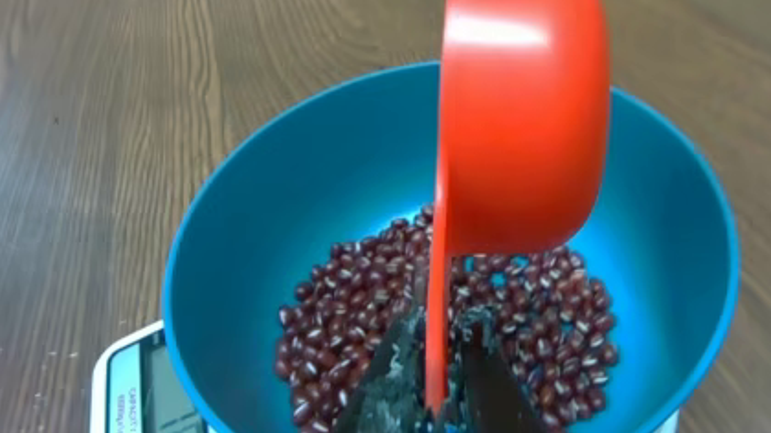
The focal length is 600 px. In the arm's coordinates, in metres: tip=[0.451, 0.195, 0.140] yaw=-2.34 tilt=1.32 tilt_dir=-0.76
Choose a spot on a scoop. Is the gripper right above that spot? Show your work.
Scoop: pixel (525, 43)
Going straight down, the gripper lands at: (453, 348)
Offset right in the image ≈ 0.013 m
Offset up in the image ≈ 0.033 m
Image right, in the arm's axes = (cos(yaw), sin(yaw)) = (cos(-2.34), sin(-2.34)) = (-0.696, -0.718)
Image up, in the arm's axes = (-sin(yaw), cos(yaw)) = (0.718, -0.696)
Move = offset right * image right + offset up * image up = 0.013 * (-0.696, -0.718) + 0.033 * (0.718, -0.696) = (0.015, -0.032) m
Goal = tip + move = (0.451, 0.195) + (0.015, -0.032) = (0.466, 0.163) m
Length of the move = sqrt(0.015^2 + (-0.032)^2) = 0.035 m
Lined up (within 0.02 m)? 0.035 >= 0.02, so no
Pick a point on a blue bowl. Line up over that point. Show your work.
Blue bowl: pixel (331, 175)
Going straight down, the gripper lands at: (453, 348)
Offset right in the image ≈ -0.052 m
Offset up in the image ≈ 0.127 m
Image right, in the arm's axes = (cos(yaw), sin(yaw)) = (cos(-2.34), sin(-2.34)) = (-0.696, -0.718)
Image up, in the arm's axes = (-sin(yaw), cos(yaw)) = (0.718, -0.696)
Move = offset right * image right + offset up * image up = -0.052 * (-0.696, -0.718) + 0.127 * (0.718, -0.696) = (0.127, -0.051) m
Goal = tip + move = (0.451, 0.195) + (0.127, -0.051) = (0.578, 0.144) m
Length of the move = sqrt(0.127^2 + (-0.051)^2) = 0.137 m
Lined up already (within 0.02 m)? 0.137 >= 0.02, so no
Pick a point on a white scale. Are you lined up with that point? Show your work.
White scale: pixel (147, 428)
Going straight down, the gripper lands at: (453, 348)
Offset right in the image ≈ -0.119 m
Offset up in the image ≈ 0.051 m (as if seen from straight overhead; perspective puts the point's pixel below the landing spot)
Image right, in the arm's axes = (cos(yaw), sin(yaw)) = (cos(-2.34), sin(-2.34)) = (-0.696, -0.718)
Image up, in the arm's axes = (-sin(yaw), cos(yaw)) = (0.718, -0.696)
Move = offset right * image right + offset up * image up = -0.119 * (-0.696, -0.718) + 0.051 * (0.718, -0.696) = (0.119, 0.050) m
Goal = tip + move = (0.451, 0.195) + (0.119, 0.050) = (0.570, 0.245) m
Length of the move = sqrt(0.119^2 + 0.050^2) = 0.129 m
Lined up (within 0.02 m)? 0.129 >= 0.02, so no
